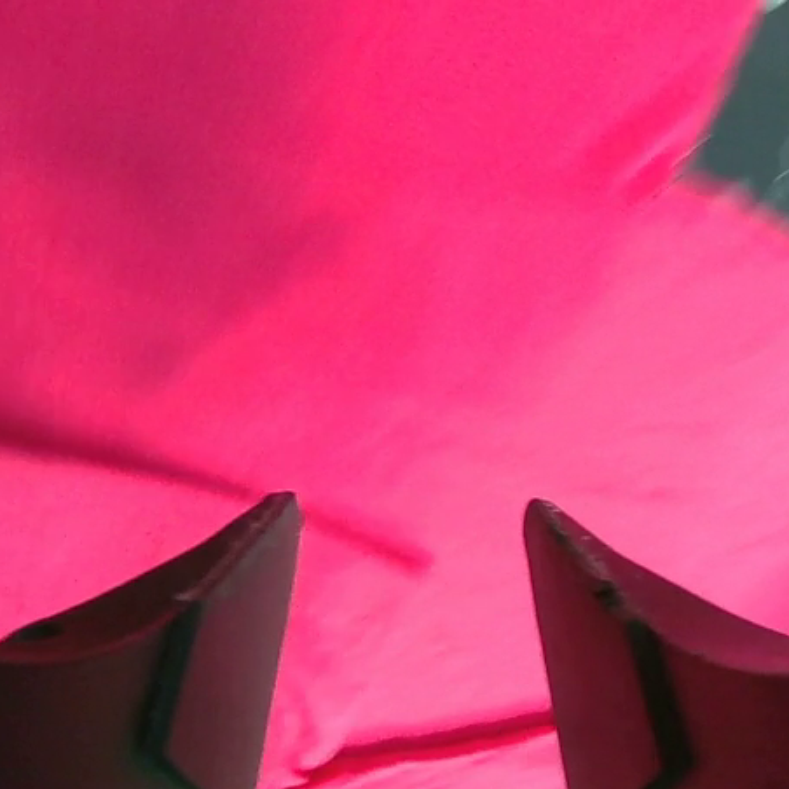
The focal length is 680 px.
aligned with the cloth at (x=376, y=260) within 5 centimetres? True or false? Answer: True.
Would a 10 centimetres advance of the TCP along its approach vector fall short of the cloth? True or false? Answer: False.
